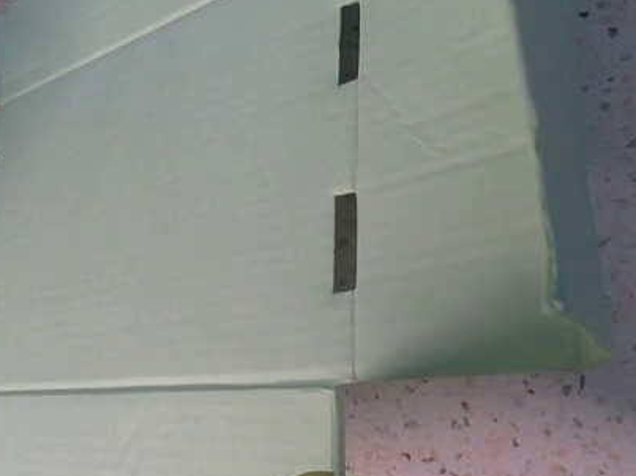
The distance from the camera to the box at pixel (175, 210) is 15.9 cm.
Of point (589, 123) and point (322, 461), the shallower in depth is point (322, 461).
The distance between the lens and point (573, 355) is 9.5 cm.
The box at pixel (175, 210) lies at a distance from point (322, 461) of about 7.5 cm.
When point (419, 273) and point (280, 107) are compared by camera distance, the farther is point (280, 107).
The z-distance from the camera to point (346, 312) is 11.9 cm.
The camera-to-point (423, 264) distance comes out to 11.1 cm.
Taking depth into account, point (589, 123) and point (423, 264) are 7.2 cm apart.
